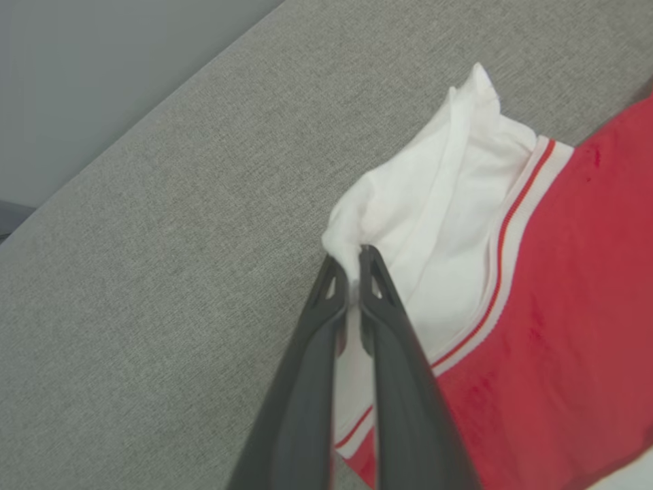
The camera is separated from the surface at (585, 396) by 5.6 inches.
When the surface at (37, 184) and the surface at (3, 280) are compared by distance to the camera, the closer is the surface at (3, 280).
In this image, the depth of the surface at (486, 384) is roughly 5.9 inches.
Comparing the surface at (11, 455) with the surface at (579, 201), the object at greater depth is the surface at (11, 455).
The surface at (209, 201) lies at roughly 7.8 inches from the camera.
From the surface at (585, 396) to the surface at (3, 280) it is 14.0 inches.
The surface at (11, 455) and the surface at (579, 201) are 14.0 inches apart.
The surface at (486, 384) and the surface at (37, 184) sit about 23.2 inches from each other.
